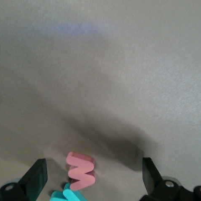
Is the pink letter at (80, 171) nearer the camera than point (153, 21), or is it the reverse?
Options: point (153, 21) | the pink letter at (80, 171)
point (153, 21)

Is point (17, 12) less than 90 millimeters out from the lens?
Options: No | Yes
No

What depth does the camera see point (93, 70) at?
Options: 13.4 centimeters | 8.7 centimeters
13.4 centimeters

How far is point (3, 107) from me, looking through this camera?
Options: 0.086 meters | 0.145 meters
0.145 meters

